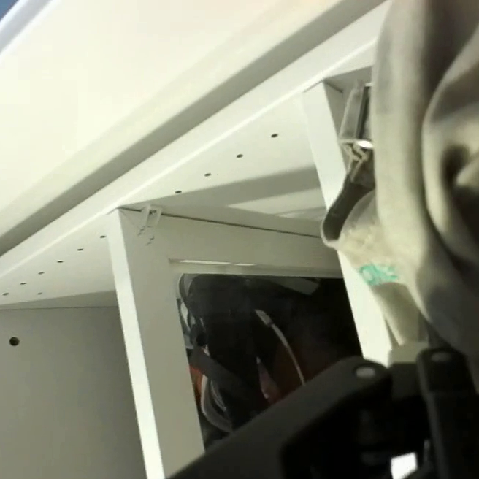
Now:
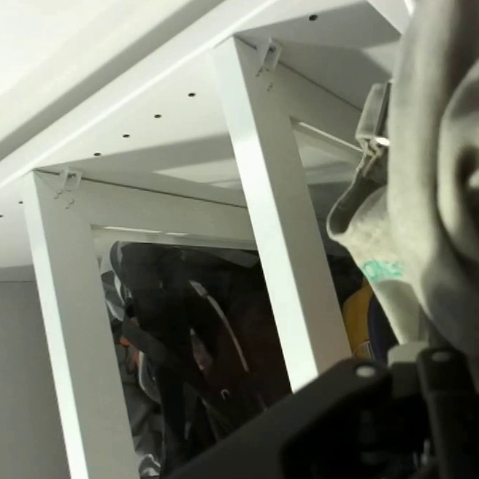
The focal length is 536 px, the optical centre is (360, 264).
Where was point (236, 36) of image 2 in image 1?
[325, 82]
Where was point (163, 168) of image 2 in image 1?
[239, 202]
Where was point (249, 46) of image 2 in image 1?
[336, 90]
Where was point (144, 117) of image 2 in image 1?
[227, 157]
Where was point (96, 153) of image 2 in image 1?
[177, 191]
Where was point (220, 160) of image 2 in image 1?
[291, 193]
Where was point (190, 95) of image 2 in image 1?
[273, 136]
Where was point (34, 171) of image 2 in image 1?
[119, 208]
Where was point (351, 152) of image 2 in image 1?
hidden
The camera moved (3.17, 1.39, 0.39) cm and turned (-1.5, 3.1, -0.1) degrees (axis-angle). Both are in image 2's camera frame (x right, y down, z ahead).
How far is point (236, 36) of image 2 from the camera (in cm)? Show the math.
In image 1: (325, 82)
Lens distortion: small
Corrected for the turn = (325, 82) rotated by (1.5, -3.1, 0.1) degrees = (296, 65)
Disparity in x = 296 - 236 = 60 px
Pixels from centre = 296 - 360 = -64 px
Depth = (focal length · move right - pixels from centre · move ahead) / disparity = (536 · 3.17 - (-64) · 0.39) / 60 = (1699.12 - (-24.96)) / 60 = 1724.08 / 60 = 28.7 cm
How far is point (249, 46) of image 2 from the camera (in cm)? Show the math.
In image 1: (336, 90)
Lens distortion: small
Corrected for the turn = (336, 90) rotated by (1.5, -3.1, 0.1) degrees = (307, 74)
Disparity in x = 307 - 249 = 58 px
Pixels from centre = 307 - 360 = -53 px
Depth = (focal length · move right - pixels from centre · move ahead) / disparity = (536 · 3.17 - (-53) · 0.39) / 58 = (1699.12 - (-20.67)) / 58 = 1719.79 / 58 = 29.7 cm
